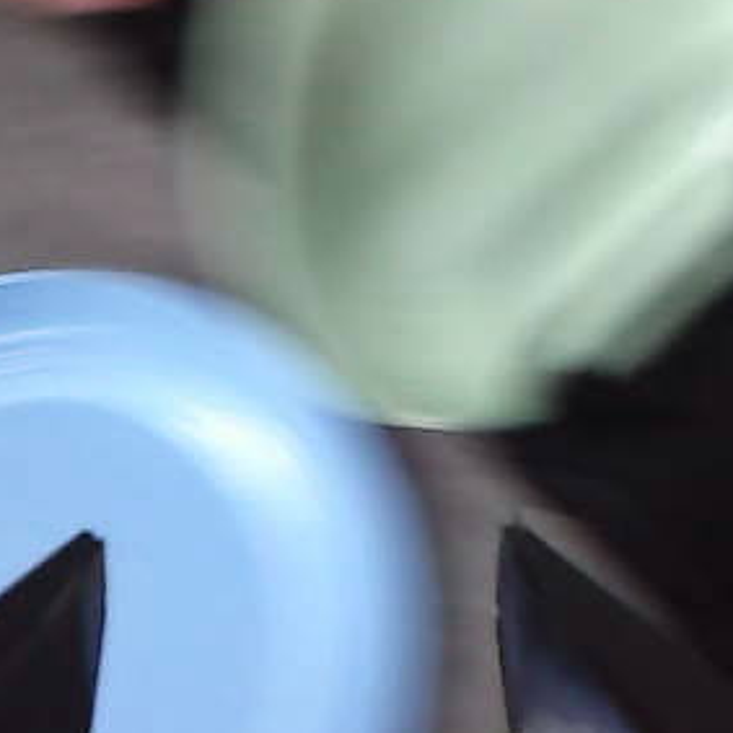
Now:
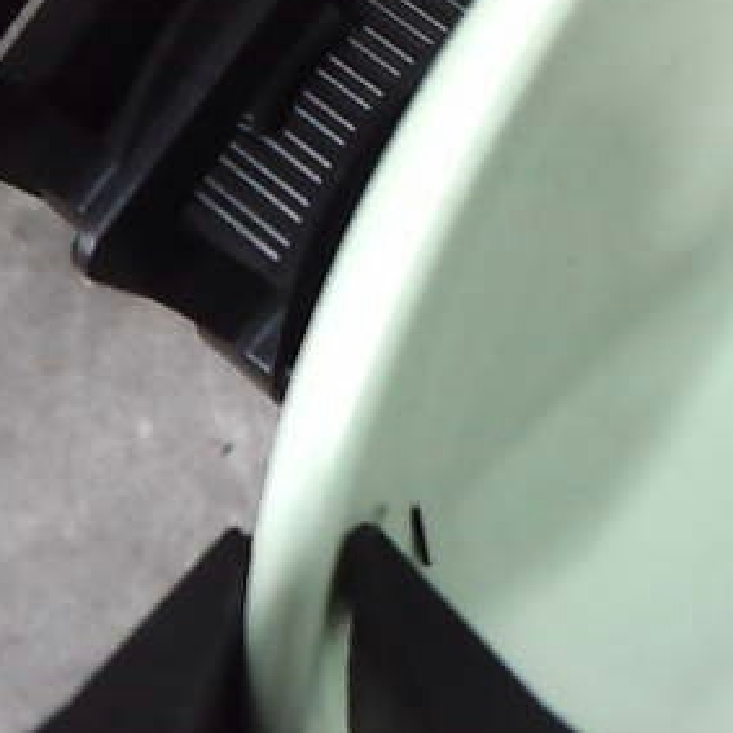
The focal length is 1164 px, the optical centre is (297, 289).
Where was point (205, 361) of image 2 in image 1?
[79, 82]
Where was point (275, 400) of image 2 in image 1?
[132, 99]
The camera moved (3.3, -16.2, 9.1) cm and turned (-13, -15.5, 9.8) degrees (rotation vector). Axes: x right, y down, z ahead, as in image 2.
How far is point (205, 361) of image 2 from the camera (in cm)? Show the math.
Match in image 1: (79, 82)
Lens distortion: small
Without the rotation = (79, 82) rotated by (13, 15.5, -9.8) degrees = (336, -185)
Disparity in y = -185 - 361 = -546 px
Pixels from centre = -185 - 289 = -474 px
Depth = (focal length * move down - pixels from centre * move ahead) / disparity = (1164 * (-16.2) - (-474) * 9.1) / (-546) = (-18856.8 - (-4313.4)) / (-546) = -14543.4 / (-546) = 26.6 cm
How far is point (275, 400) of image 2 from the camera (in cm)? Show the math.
Match in image 1: (132, 99)
Lens distortion: small
Without the rotation = (132, 99) rotated by (13, 15.5, -9.8) degrees = (393, -180)
Disparity in y = -180 - 400 = -580 px
Pixels from centre = -180 - 289 = -469 px
Depth = (focal length * move down - pixels from centre * move ahead) / disparity = (1164 * (-16.2) - (-469) * 9.1) / (-580) = (-18856.8 - (-4267.9)) / (-580) = -14588.9 / (-580) = 25.2 cm
